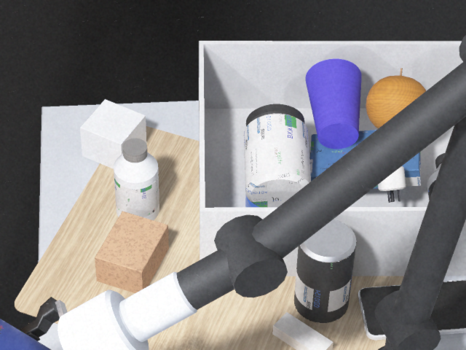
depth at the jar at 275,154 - 6 ft
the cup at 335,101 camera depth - 6 ft
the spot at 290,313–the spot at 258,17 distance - 5 ft
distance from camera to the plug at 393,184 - 6 ft
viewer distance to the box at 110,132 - 6 ft
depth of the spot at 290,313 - 6 ft
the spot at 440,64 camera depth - 6 ft
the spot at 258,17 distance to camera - 10 ft
